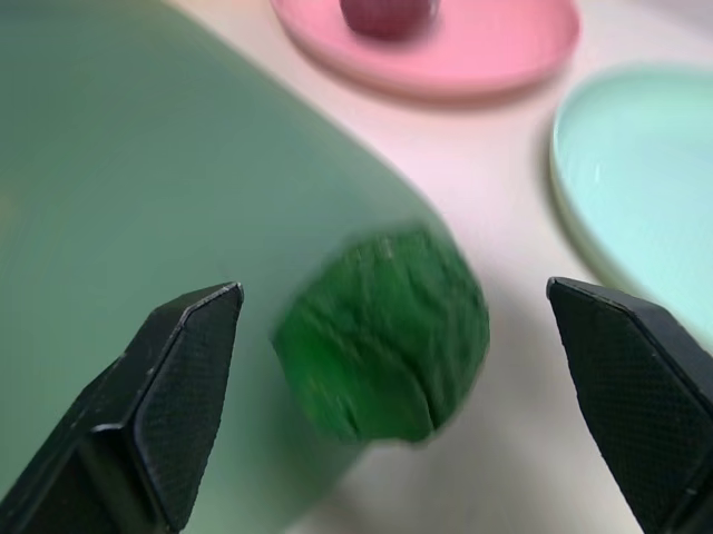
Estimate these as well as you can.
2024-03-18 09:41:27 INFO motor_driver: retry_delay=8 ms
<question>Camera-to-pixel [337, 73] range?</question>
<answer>24.2 centimetres</answer>
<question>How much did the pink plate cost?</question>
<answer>I can't tell the pink plate's price from a photo.</answer>
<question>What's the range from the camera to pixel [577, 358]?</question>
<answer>8.9 centimetres</answer>
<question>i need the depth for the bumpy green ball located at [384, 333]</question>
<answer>9.5 centimetres</answer>
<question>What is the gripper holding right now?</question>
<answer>Nothing; its jaws are open</answer>
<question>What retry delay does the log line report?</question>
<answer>The log line reports a retry delay of 8 ms.</answer>
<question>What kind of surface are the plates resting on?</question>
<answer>A plain, whitish surface</answer>
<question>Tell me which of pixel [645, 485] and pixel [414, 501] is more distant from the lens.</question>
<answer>Pixel [414, 501]</answer>
